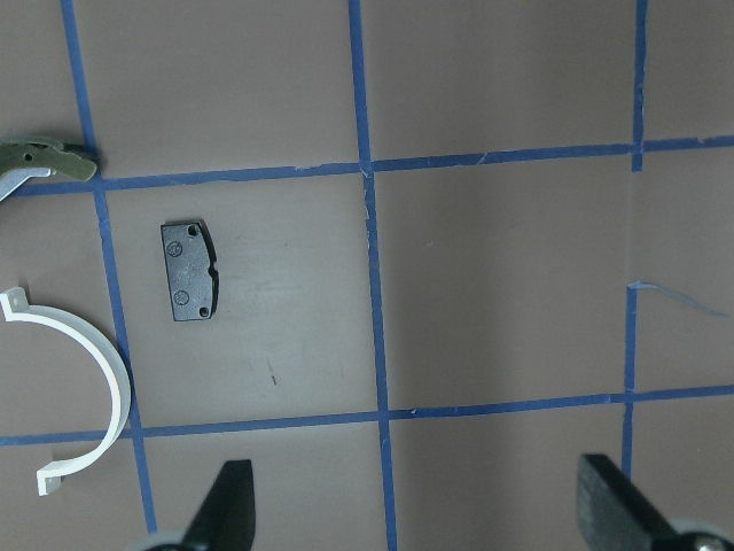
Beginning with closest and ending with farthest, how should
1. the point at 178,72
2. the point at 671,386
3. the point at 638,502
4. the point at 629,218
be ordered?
the point at 638,502 → the point at 178,72 → the point at 629,218 → the point at 671,386

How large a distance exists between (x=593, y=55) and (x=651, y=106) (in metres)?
0.069

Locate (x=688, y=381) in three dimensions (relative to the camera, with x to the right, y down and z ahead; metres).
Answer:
(0.311, 0.101, 0.518)

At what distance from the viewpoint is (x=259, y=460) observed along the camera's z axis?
0.526 metres

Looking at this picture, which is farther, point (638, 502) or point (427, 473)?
point (427, 473)

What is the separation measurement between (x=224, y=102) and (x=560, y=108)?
293mm

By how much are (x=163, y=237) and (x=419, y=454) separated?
31.8 cm

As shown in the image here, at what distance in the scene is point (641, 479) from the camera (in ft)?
1.763

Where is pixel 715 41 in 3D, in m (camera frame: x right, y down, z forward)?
(0.299, -0.204, 0.457)

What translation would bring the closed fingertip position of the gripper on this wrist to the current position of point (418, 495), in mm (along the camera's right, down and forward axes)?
(36, 162, 376)

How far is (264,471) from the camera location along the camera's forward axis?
0.528m

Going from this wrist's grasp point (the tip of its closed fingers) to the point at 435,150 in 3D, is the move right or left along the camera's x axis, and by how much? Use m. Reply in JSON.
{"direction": "right", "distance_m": 0.045}

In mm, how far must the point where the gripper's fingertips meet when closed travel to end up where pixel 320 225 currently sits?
343

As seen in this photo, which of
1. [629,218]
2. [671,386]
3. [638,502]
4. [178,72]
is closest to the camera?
[638,502]

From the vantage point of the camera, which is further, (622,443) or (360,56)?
(622,443)

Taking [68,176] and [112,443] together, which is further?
[112,443]

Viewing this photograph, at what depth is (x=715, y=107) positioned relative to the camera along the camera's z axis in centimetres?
46.8

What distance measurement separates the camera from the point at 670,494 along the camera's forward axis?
21.32 inches

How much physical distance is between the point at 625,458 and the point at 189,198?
1.609ft

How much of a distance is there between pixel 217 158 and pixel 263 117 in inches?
2.14

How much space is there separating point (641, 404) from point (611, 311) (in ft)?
0.334

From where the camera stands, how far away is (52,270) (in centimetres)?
48.5

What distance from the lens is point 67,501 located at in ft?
1.739

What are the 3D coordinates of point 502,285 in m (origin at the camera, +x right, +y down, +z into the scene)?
(0.124, 0.007, 0.496)

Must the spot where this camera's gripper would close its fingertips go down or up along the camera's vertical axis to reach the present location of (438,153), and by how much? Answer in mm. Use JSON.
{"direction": "up", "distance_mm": 168}

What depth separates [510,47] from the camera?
0.455 meters

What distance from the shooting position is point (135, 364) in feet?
1.654
